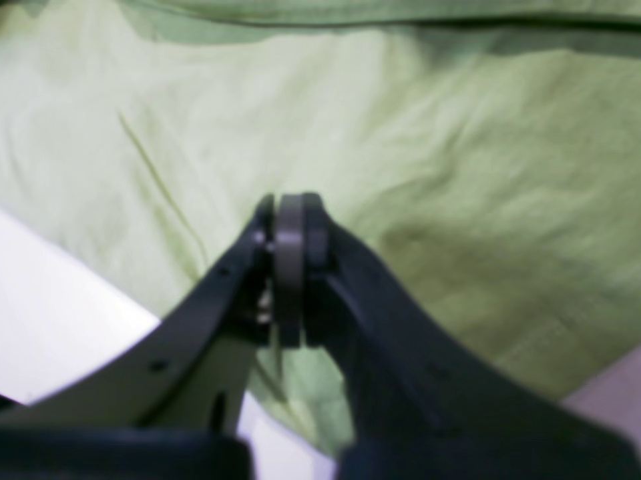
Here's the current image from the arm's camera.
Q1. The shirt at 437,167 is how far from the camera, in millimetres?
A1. 155mm

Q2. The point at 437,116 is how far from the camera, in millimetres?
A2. 159mm

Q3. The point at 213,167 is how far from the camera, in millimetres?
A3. 185mm

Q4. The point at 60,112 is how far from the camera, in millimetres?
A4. 219mm

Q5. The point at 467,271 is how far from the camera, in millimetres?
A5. 147mm

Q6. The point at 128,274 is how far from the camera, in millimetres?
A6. 189mm

